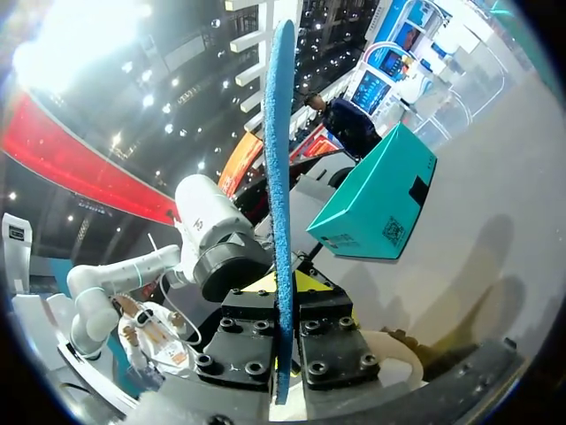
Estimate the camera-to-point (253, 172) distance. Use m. 6.64
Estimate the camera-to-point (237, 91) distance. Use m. 5.50
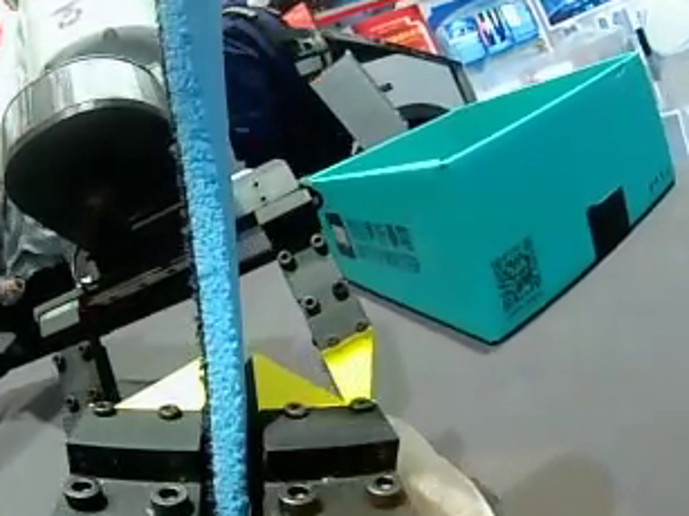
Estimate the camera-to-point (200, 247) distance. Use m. 0.07
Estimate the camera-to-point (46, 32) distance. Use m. 0.19
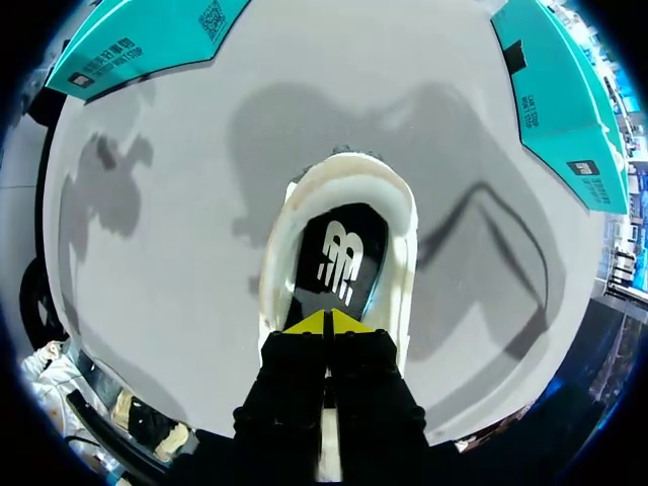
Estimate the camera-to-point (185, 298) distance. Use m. 0.19
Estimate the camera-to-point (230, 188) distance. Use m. 0.18
